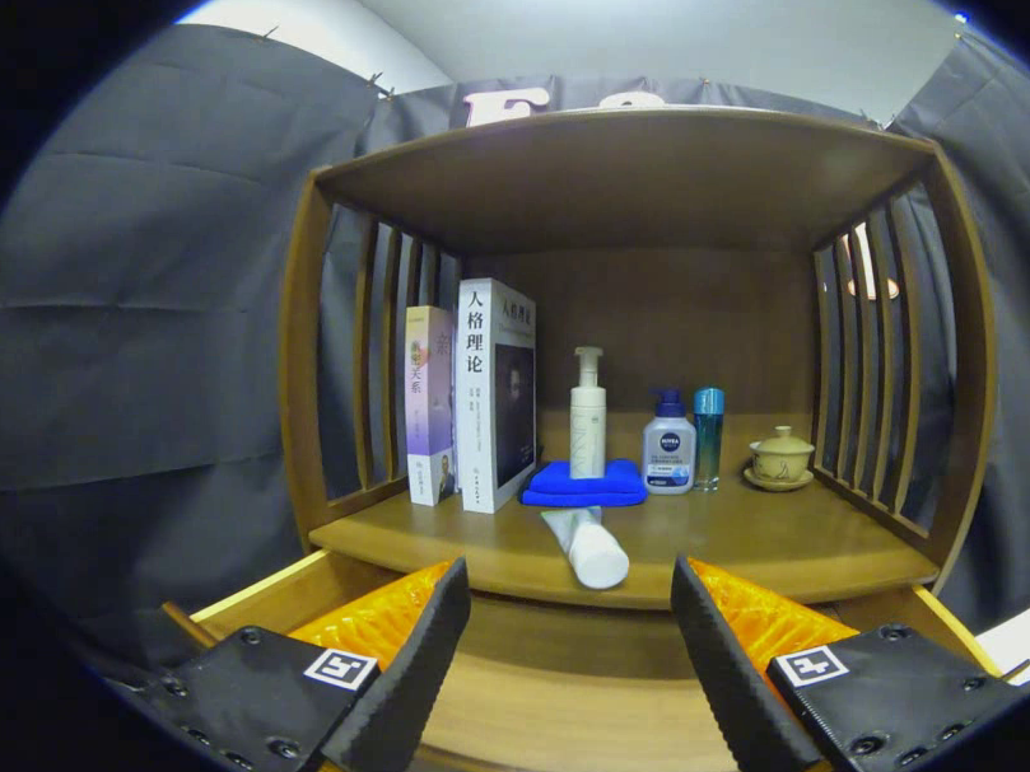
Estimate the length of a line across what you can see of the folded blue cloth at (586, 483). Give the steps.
True size ≈ 12.3 cm
Edge pixels: (527, 485), (641, 483)
Size in the image = √((641 − 527)² + (485 − 483)²) = 114 px
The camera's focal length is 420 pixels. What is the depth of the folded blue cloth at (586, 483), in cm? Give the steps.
Depth = focal length × true size / size in the image = 420 × 12.3 / 114 = 45.3 cm
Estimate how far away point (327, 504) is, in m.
0.335
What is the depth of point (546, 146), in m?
0.289
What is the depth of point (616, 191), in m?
0.378
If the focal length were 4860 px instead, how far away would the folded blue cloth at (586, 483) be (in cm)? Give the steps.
Depth = focal length × true size / size in the image = 4860 × 12.3 / 114 = 524.4 cm
